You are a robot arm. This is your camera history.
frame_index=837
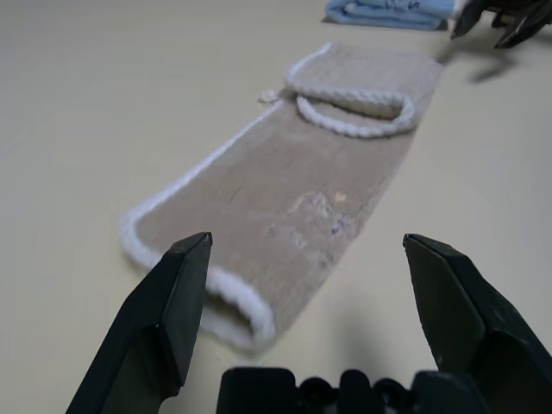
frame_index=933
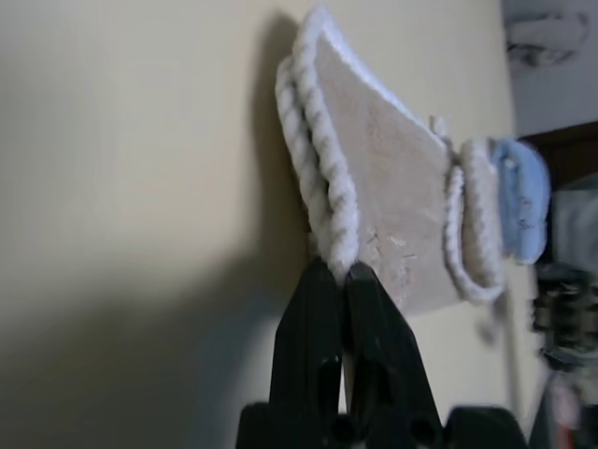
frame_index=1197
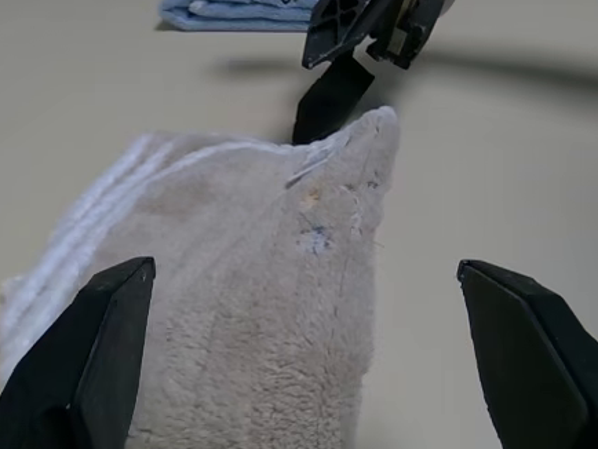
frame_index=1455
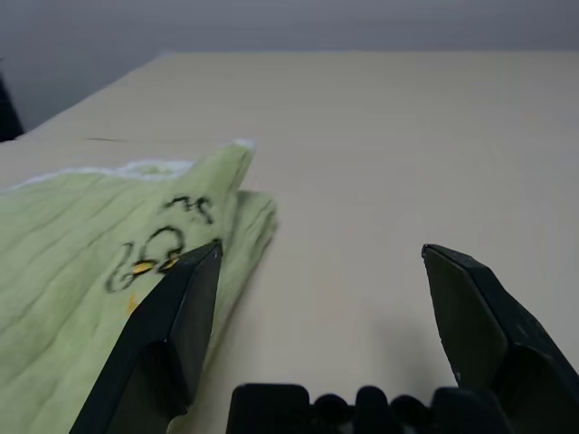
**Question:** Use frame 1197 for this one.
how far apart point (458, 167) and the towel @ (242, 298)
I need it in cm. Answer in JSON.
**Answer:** {"estimate_cm": 17.7}

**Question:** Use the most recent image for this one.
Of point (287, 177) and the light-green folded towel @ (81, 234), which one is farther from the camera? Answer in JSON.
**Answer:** {"estimate": "point (287, 177)"}

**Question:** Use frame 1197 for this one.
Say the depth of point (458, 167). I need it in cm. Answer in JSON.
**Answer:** {"estimate_cm": 31.2}

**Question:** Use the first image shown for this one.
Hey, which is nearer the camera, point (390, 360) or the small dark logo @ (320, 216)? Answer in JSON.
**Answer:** {"estimate": "point (390, 360)"}

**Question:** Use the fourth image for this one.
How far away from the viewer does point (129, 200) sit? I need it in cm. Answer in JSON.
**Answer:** {"estimate_cm": 17.1}

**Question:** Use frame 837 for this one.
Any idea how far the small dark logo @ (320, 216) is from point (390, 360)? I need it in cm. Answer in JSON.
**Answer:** {"estimate_cm": 9.0}

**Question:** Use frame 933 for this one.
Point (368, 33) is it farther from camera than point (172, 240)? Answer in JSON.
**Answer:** {"estimate": true}

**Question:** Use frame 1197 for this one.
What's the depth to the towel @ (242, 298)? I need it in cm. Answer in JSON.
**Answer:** {"estimate_cm": 18.4}

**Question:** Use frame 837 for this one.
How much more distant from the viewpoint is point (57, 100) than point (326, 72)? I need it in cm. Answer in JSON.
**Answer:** {"estimate_cm": 4.8}

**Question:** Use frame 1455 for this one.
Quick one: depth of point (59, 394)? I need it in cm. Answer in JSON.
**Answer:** {"estimate_cm": 11.2}

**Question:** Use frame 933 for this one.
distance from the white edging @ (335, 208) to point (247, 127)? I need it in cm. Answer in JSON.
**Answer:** {"estimate_cm": 4.6}

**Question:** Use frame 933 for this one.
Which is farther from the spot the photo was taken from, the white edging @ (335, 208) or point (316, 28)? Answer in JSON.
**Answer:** {"estimate": "point (316, 28)"}

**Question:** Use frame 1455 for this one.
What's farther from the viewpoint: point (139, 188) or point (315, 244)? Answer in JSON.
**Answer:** {"estimate": "point (315, 244)"}

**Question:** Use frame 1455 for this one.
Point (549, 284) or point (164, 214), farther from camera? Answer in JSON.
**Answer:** {"estimate": "point (549, 284)"}

